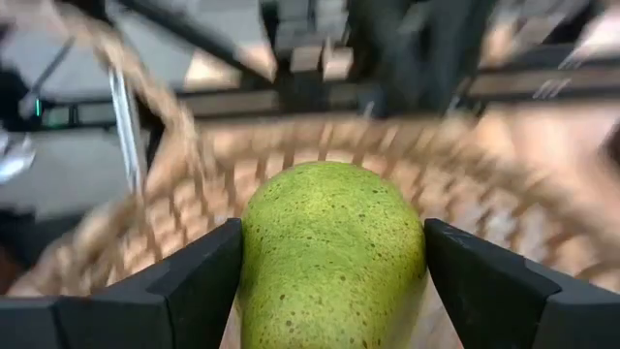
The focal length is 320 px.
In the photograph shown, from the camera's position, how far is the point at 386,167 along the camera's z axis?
0.701 feet

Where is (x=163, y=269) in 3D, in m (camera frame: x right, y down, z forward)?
(-0.032, 0.020, 0.068)

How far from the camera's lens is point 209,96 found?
486 millimetres

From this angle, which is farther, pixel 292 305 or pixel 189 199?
pixel 189 199

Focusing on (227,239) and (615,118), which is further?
(615,118)

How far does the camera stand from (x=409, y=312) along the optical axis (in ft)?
0.304

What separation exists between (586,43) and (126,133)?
0.657 meters

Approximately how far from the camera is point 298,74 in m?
0.229

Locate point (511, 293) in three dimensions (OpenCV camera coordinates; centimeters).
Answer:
(4.4, 2.5, 6.7)

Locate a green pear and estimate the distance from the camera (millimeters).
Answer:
(329,253), 85 millimeters

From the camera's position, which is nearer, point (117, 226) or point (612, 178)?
point (117, 226)

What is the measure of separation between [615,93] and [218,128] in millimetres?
527

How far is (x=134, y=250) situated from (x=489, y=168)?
211 millimetres

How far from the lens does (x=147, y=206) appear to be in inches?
6.81

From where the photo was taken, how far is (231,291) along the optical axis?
91 millimetres

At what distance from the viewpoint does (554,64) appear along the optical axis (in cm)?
42.9

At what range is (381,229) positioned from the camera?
9.3 cm
